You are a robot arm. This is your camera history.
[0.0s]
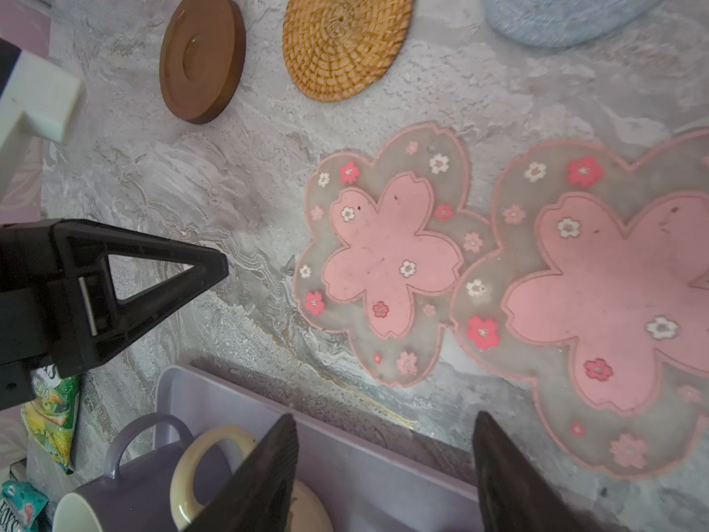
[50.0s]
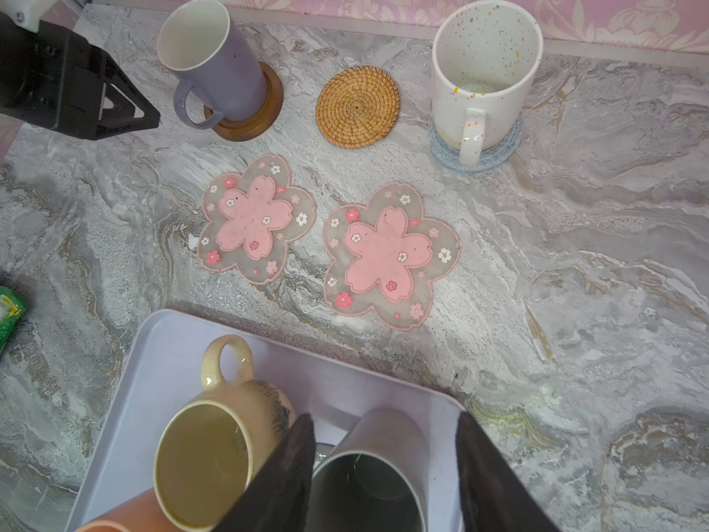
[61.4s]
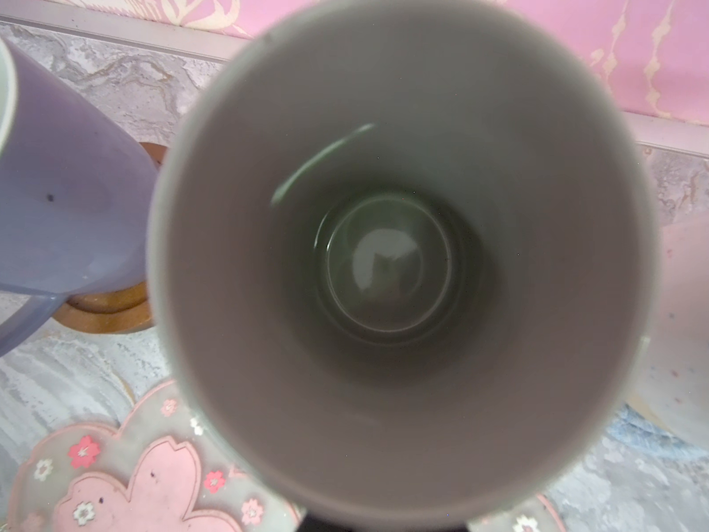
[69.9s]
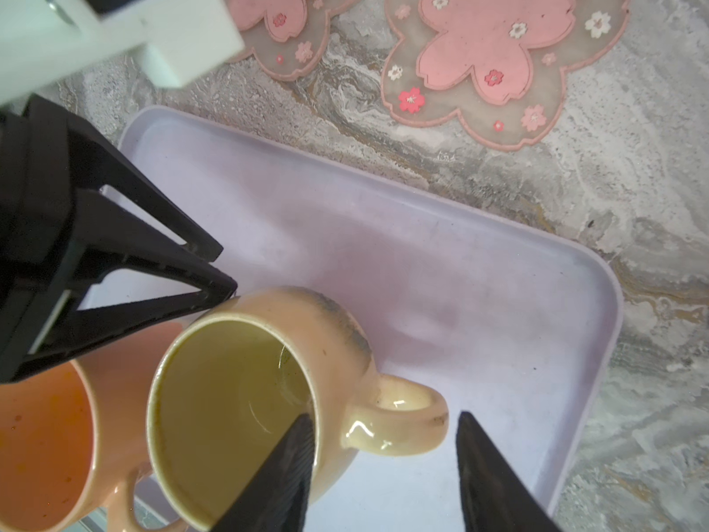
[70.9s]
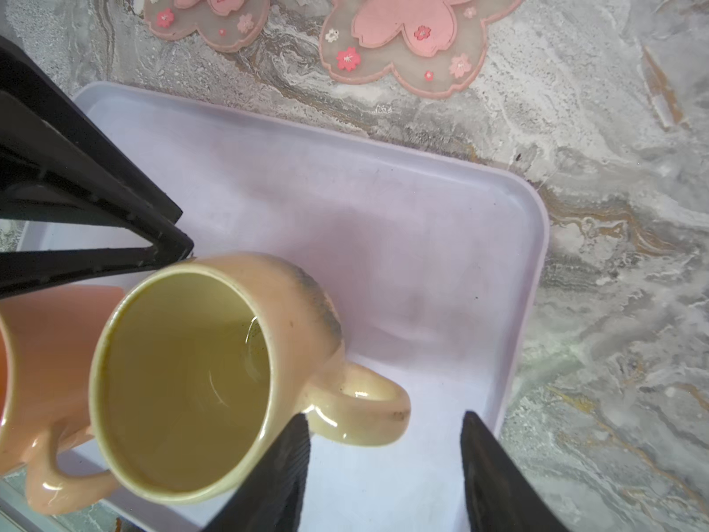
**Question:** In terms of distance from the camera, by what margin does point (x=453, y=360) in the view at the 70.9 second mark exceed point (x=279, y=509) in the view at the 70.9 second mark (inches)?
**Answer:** The gap is 4.1 inches.

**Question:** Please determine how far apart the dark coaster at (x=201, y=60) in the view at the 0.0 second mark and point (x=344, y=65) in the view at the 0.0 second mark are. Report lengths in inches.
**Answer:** 6.3 inches

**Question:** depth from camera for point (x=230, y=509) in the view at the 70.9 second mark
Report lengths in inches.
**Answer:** 2.5 inches.

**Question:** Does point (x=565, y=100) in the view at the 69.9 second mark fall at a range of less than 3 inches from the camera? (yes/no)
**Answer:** No.

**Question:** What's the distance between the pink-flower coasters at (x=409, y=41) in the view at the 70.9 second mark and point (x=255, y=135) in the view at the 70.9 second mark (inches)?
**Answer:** Roughly 5.0 inches in a straight line.

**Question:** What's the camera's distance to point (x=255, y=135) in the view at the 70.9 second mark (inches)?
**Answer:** That's 9.1 inches.

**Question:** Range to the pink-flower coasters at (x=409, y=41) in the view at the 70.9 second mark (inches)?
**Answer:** I'd say 8.0 inches.

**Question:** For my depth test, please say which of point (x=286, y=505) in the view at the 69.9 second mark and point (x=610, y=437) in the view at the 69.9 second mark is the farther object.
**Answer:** point (x=610, y=437) in the view at the 69.9 second mark

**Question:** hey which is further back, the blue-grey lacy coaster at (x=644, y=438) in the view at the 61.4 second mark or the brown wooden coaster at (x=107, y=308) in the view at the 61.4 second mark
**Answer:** The brown wooden coaster is farther.

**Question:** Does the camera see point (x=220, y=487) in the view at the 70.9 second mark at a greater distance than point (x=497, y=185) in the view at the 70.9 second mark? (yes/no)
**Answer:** No.

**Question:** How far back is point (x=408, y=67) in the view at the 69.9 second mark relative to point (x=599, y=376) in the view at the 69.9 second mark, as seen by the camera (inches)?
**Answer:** 2.2 inches more distance.

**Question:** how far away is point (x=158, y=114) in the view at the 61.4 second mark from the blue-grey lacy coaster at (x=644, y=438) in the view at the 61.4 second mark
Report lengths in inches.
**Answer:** Close to 13.3 inches.

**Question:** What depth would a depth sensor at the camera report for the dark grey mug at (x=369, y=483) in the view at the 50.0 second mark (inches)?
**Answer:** It's roughly 11.0 inches from the lens.

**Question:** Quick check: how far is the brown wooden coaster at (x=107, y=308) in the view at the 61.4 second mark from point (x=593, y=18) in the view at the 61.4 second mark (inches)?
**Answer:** About 12.1 inches.

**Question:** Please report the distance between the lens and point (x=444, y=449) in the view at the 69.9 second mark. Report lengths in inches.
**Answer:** The depth is 7.3 inches.

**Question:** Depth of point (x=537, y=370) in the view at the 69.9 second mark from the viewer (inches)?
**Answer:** Approximately 6.7 inches.

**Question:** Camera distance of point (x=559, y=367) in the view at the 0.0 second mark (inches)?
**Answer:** Close to 5.7 inches.

